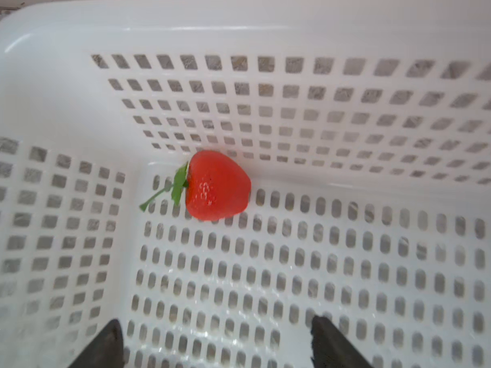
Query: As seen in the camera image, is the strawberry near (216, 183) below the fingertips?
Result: No
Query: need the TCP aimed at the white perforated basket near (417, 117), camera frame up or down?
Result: Up
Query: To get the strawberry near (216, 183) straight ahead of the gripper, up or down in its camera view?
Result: Up
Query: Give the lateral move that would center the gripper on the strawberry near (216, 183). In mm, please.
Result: 4 mm to the left
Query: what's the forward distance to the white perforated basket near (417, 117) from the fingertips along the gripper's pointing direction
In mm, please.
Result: About 52 mm
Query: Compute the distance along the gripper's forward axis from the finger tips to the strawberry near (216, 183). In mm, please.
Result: About 75 mm
